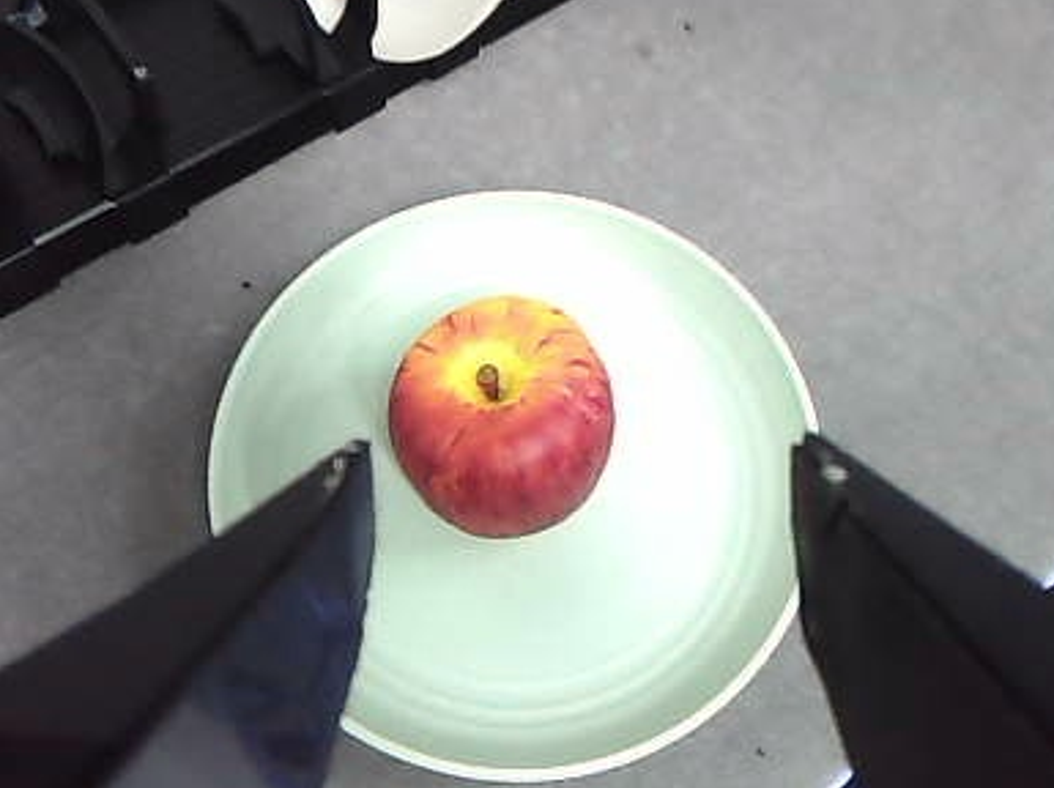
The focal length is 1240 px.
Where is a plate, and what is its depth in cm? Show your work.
Position in the image: (674, 584)
Opposite edges: (363, 231), (692, 728)
Apparent size = √((692 − 363)² + (728 − 231)²) = 596 px
True size ≈ 20.0 cm
Distance = focal length × true size / apparent size = 1240 × 20.0 / 596 = 41.6 cm
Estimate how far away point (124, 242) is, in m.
0.460
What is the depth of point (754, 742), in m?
0.392
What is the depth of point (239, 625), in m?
0.095
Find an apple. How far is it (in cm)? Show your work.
Position in the image: (502, 414)
Opposite edges: (441, 321), (568, 513)
Apparent size = √((568 − 441)² + (513 − 321)²) = 230 px
True size ≈ 7.0 cm
Distance = focal length × true size / apparent size = 1240 × 7.0 / 230 = 37.7 cm
